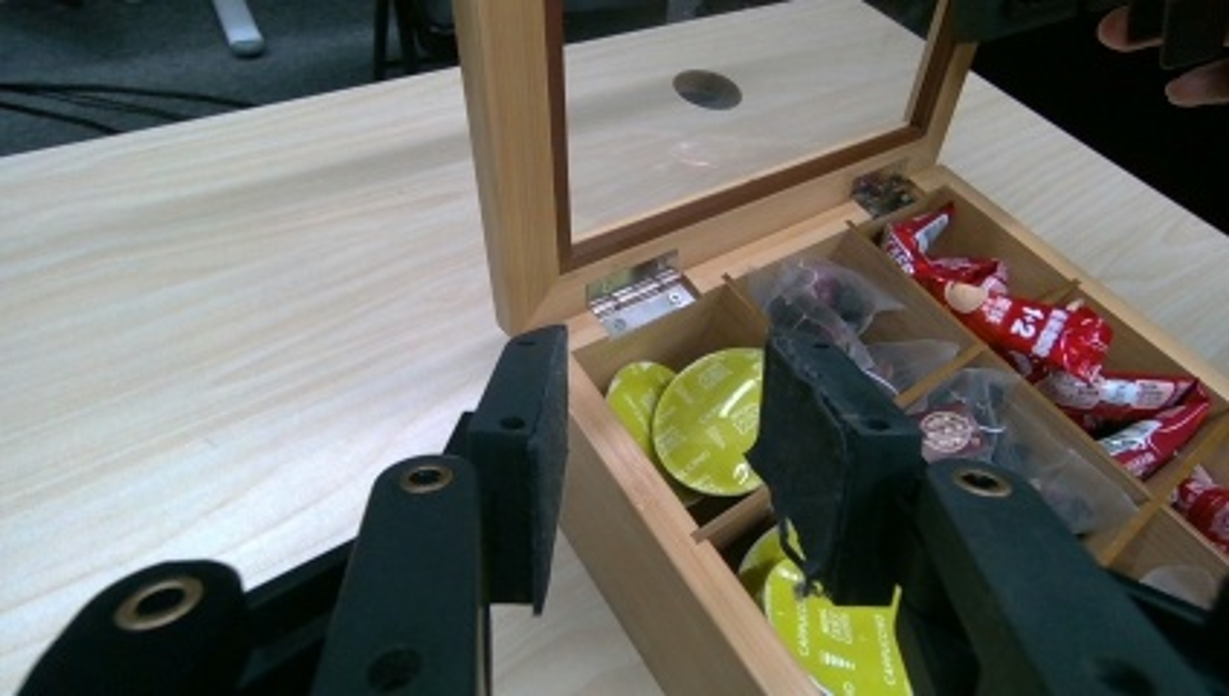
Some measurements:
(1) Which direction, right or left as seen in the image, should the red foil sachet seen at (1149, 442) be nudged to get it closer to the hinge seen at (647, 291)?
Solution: left
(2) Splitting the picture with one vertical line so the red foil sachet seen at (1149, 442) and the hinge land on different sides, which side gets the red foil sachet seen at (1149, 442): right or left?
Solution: right
